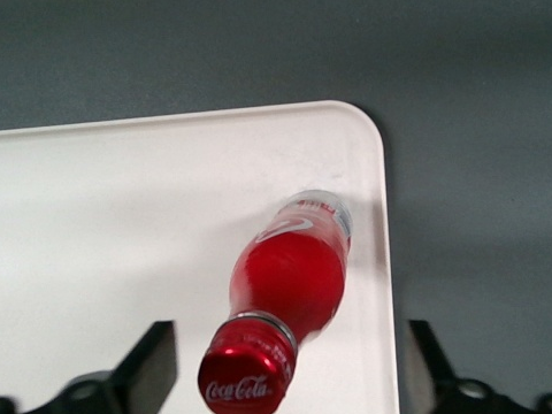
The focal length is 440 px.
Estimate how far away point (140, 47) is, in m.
0.304
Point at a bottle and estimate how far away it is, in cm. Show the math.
Pixel: (286, 285)
Endpoints: (230, 287), (325, 325)
Apparent span = √((325 − 230)² + (325 − 287)²) = 102 px
Actual span ≈ 4.2 cm
Depth = focal length × actual span ÷ apparent span = 440 × 4.2 ÷ 102 = 18.1 cm
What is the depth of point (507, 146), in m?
0.293
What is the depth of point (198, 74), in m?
0.303
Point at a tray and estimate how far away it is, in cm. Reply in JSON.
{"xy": [86, 232], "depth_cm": 32.4}
